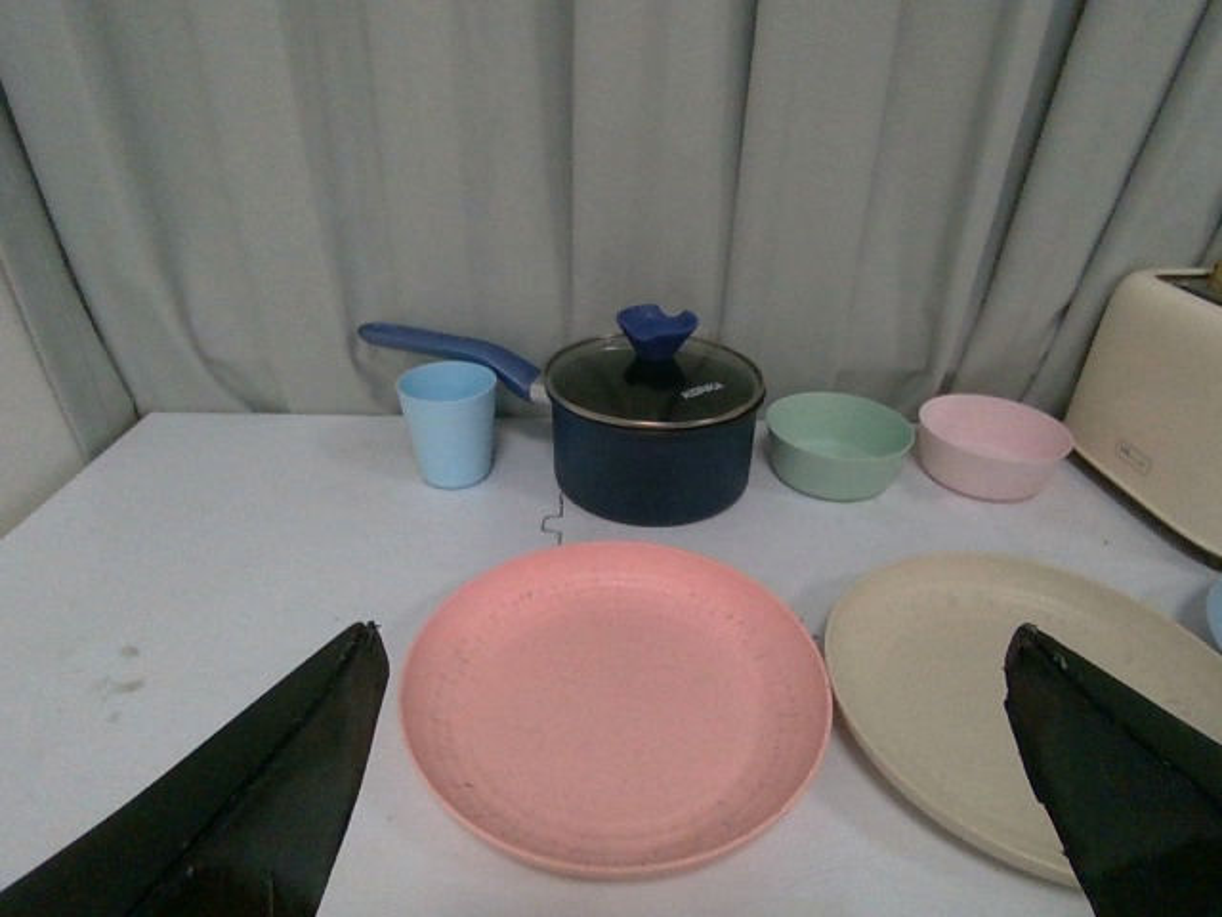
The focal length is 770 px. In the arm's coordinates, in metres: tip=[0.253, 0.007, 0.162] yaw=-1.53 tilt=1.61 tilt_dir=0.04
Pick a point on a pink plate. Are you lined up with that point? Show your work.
Pink plate: pixel (615, 698)
Going straight down, the gripper lands: below the image
Offset right in the image ≈ 0.004 m
Offset up in the image ≈ 0.242 m
Image right, in the arm's axes = (cos(yaw), sin(yaw)) = (cos(-1.53), sin(-1.53)) = (0.041, -0.999)
Image up, in the arm's axes = (-sin(yaw), cos(yaw)) = (0.999, 0.041)
Move = offset right * image right + offset up * image up = 0.004 * (0.041, -0.999) + 0.242 * (0.999, 0.041) = (0.242, 0.006) m
New position = tip + move = (0.253, 0.007) + (0.242, 0.006) = (0.495, 0.013) m
Distance to move = sqrt(0.242^2 + 0.006^2) = 0.242 m
Lined up (within 0.02 m)? 0.242 >= 0.02, so no
